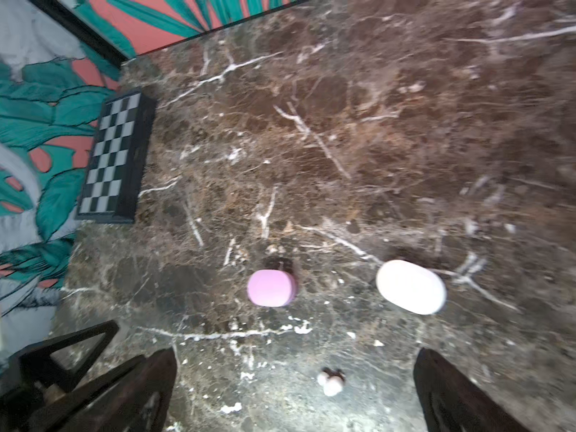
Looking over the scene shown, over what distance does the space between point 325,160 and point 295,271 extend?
0.464 ft

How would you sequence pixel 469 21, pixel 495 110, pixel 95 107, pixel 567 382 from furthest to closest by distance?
pixel 95 107 → pixel 469 21 → pixel 495 110 → pixel 567 382

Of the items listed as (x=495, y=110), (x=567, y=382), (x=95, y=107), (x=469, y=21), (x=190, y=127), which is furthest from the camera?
(x=95, y=107)

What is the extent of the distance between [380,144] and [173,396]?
1.402ft

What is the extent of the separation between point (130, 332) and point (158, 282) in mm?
94

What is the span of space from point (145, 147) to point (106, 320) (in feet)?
1.02

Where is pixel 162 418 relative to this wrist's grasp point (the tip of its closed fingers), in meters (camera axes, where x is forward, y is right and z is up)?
(-0.008, -0.045, -0.013)

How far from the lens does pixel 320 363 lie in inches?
10.54

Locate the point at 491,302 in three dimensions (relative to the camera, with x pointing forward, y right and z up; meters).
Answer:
(0.217, 0.189, -0.075)

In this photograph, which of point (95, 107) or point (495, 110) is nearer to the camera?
point (495, 110)

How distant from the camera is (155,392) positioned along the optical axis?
3.16 inches

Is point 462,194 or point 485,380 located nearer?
point 485,380

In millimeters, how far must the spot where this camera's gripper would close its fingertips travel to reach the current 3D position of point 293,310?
210

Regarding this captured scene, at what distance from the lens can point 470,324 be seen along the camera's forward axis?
0.22 m

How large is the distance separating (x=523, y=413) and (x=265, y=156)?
37.3 cm

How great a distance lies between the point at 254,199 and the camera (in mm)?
357

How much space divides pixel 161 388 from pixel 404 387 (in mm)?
239

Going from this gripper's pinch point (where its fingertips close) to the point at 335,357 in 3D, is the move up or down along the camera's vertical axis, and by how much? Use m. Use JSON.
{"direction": "down", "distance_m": 0.094}

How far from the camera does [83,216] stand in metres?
0.47

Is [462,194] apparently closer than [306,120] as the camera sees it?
Yes

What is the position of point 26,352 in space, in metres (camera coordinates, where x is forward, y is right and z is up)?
(0.248, -0.266, -0.130)

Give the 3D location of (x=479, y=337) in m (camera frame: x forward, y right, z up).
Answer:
(0.215, 0.176, -0.104)

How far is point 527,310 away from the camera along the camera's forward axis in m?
0.20

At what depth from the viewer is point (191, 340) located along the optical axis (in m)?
0.35

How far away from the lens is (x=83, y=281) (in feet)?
1.63

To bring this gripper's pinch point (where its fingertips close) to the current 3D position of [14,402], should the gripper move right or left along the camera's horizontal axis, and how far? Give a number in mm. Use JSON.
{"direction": "left", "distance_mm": 231}

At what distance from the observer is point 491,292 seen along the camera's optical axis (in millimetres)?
218
